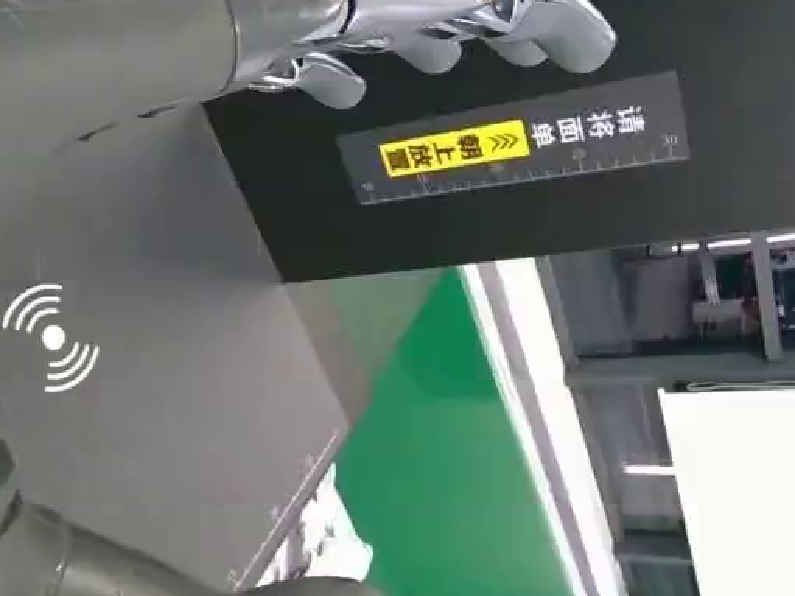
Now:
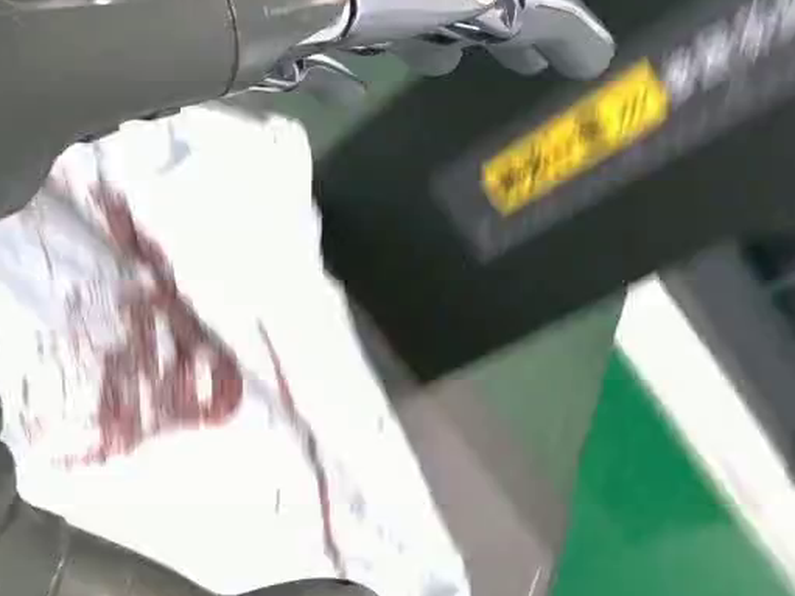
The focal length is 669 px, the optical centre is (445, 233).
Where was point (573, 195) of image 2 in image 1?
[441, 187]
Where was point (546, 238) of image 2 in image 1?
[412, 209]
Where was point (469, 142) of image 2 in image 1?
[377, 124]
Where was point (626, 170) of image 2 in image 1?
[489, 178]
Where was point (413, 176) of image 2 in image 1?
[323, 127]
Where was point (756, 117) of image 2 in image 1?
[581, 184]
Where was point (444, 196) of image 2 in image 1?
[344, 150]
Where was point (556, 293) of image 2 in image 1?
[407, 248]
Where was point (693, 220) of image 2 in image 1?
[518, 234]
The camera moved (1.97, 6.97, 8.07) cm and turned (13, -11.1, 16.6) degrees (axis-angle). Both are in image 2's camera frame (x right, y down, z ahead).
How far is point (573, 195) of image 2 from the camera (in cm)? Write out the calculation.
Same point in image 1: (441, 187)
Lens distortion: small
With the camera's turn undone = (441, 187) rotated by (-13, 11.1, -16.6) degrees = (580, 323)
Disparity in y = 323 - 195 = 128 px
Pixels from centre = 323 - 233 = 90 px
Depth = (focal length × move down - pixels from centre × move ahead) / disparity = (669 × 6.97 - 90 × 8.07) / 128 = (4662.93 - 726.3) / 128 = 3936.63 / 128 = 30.8 cm
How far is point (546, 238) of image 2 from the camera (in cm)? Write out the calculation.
Same point in image 1: (412, 209)
Lens distortion: small
With the camera's turn undone = (412, 209) rotated by (-13, 11.1, -16.6) degrees = (558, 353)
Disparity in y = 353 - 238 = 115 px
Pixels from centre = 353 - 233 = 120 px
Depth = (focal length × move down - pixels from centre × move ahead) / disparity = (669 × 6.97 - 120 × 8.07) / 115 = (4662.93 - 968.4) / 115 = 3694.53 / 115 = 32.1 cm
